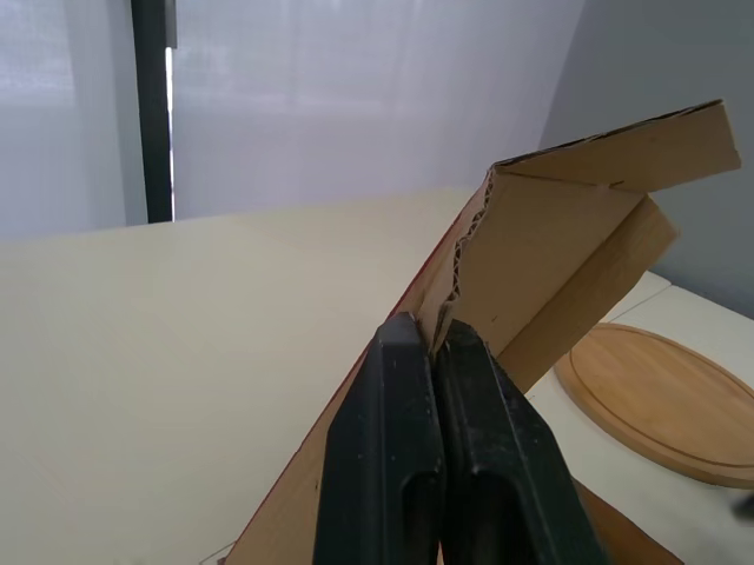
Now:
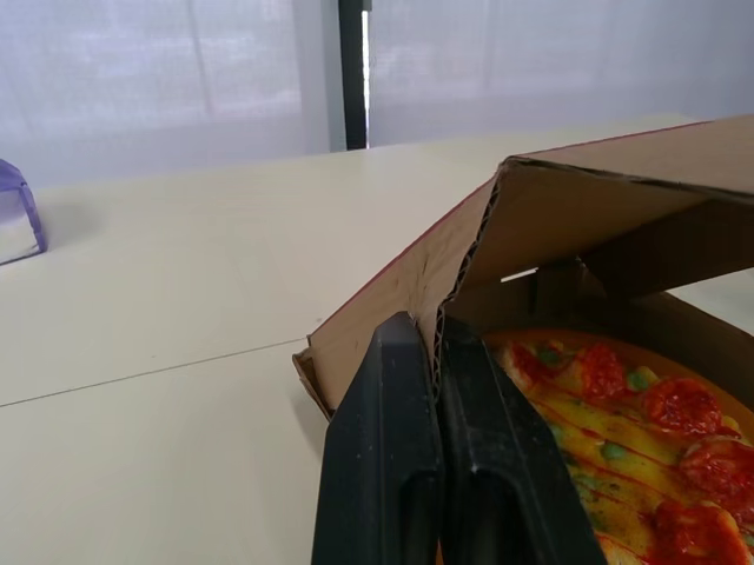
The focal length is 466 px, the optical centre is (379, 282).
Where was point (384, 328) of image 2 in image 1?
on the gripper
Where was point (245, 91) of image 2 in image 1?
out of view
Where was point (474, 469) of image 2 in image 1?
on the gripper
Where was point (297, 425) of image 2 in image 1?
out of view
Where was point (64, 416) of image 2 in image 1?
out of view
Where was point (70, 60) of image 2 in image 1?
out of view
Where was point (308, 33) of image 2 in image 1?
[87, 47]
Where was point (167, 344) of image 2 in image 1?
out of view
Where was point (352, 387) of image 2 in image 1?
on the gripper
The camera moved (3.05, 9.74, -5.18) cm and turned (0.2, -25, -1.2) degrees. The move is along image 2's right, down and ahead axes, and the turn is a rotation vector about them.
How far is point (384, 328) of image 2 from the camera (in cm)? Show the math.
In image 1: it moves with the camera, so can't triangulate
Estimated depth ~ 8.2 cm
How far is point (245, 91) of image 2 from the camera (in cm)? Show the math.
In image 1: out of view, so can't triangulate
Estimated depth ~ 77.0 cm
